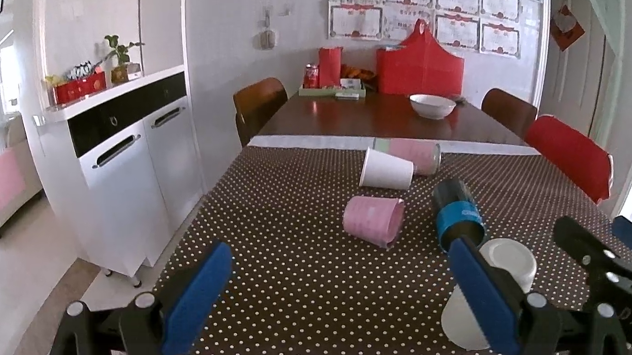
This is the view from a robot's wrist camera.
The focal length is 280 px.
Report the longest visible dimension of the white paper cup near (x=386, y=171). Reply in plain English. Lengthwise, the white paper cup near (x=386, y=171) comes in at around 92mm.
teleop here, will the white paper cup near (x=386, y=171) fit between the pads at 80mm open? yes
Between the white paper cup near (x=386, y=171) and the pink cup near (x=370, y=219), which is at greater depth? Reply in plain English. Comparing the pink cup near (x=370, y=219) and the white paper cup near (x=386, y=171), the more distant object is the white paper cup.
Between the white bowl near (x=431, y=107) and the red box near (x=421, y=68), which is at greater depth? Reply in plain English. Between the white bowl near (x=431, y=107) and the red box near (x=421, y=68), the more distant from the lens is the red box.
